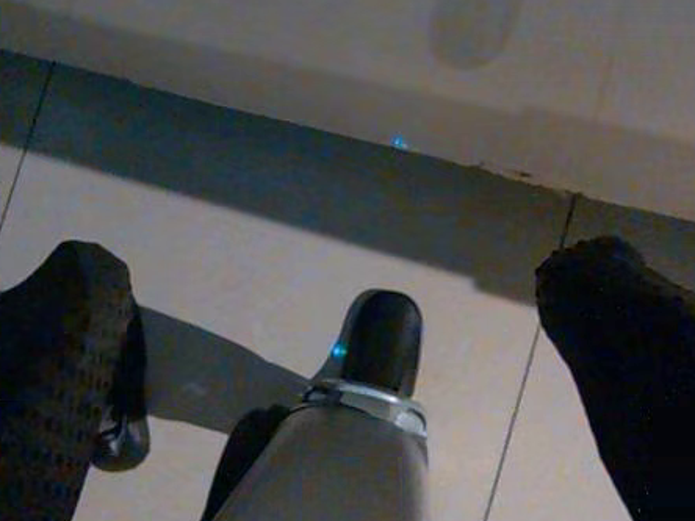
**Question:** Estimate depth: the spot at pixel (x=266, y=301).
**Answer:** 61.2 centimetres

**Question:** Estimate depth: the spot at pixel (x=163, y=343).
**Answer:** 62.1 centimetres

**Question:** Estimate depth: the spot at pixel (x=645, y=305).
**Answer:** 8.2 centimetres

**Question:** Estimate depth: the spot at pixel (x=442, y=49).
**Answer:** 33.3 centimetres

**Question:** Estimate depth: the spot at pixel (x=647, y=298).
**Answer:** 8.3 centimetres

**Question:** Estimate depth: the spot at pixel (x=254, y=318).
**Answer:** 61.3 centimetres

